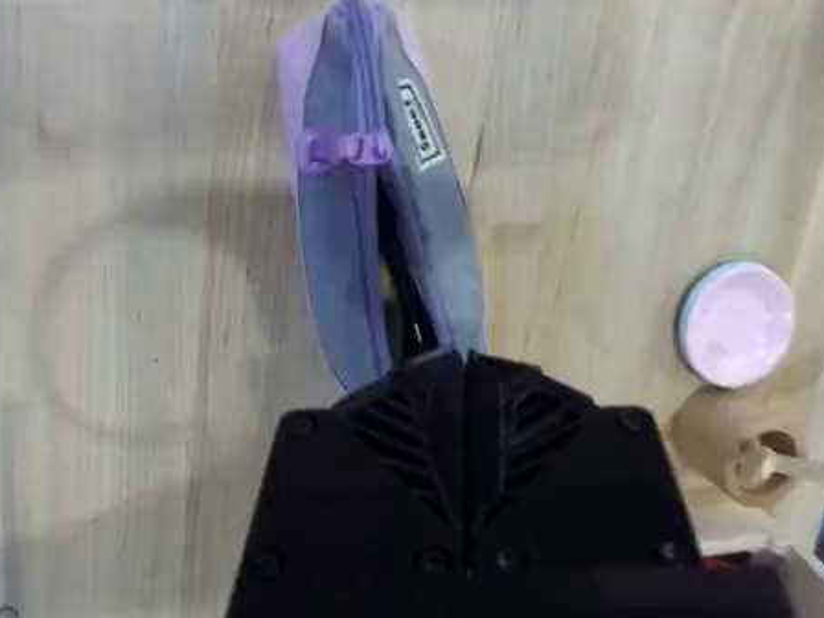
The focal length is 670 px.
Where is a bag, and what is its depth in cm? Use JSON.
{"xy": [389, 254], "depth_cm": 28.4}
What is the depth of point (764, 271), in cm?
42.3
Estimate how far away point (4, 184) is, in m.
0.313
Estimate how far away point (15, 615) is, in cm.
36.6
